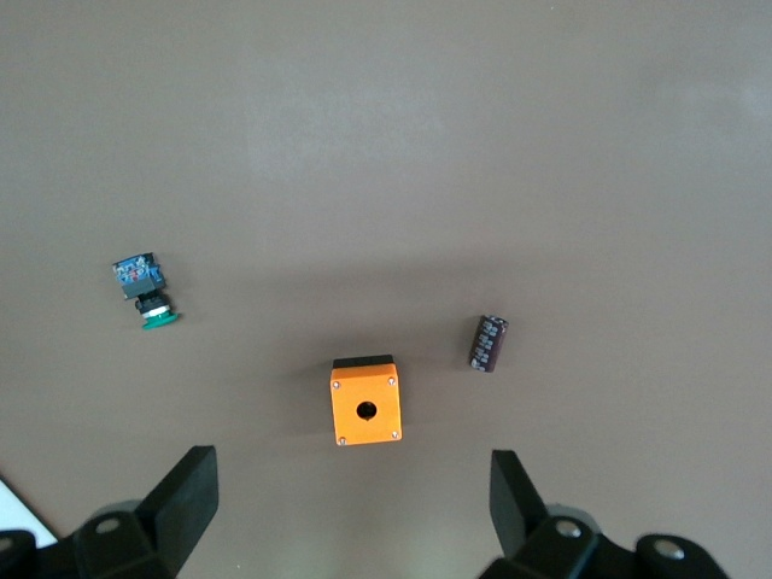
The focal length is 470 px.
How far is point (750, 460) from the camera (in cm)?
62.7
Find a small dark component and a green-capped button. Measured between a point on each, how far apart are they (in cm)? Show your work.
Small dark component: pixel (487, 344), depth: about 53.6 cm
Green-capped button: pixel (145, 290), depth: about 48.9 cm
Difference across the image: about 37.5 cm
Depth difference = 53.6 - 48.9 = 4.7 cm
Distance = sqrt(difference across the image^2 + depth difference^2) = sqrt(37.5^2 + 4.7^2) = 37.8 cm
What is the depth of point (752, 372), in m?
0.596
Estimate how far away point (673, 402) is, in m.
0.598
